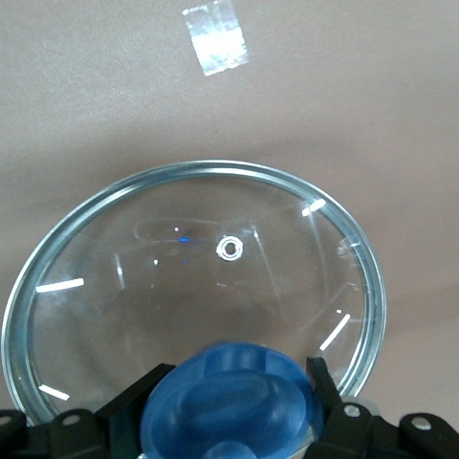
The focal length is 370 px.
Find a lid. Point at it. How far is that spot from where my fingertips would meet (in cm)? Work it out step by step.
Where the fingertips would meet: at (239, 373), depth ≈ 16.4 cm
Lid: at (188, 257), depth ≈ 19.9 cm
Forward = object depth − fingertip depth = 19.9 − 16.4 = 3.5 cm
Right of the fingertips ≈ -2.9 cm
Down from the fingertips ≈ -4.9 cm
Straight-line distance = √(forward² + right² + down²) = √(3.5² + (-2.9)² + (-4.9)²) = 6.7 cm
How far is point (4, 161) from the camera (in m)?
0.173
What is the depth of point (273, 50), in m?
0.189
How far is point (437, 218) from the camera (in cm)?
24.9
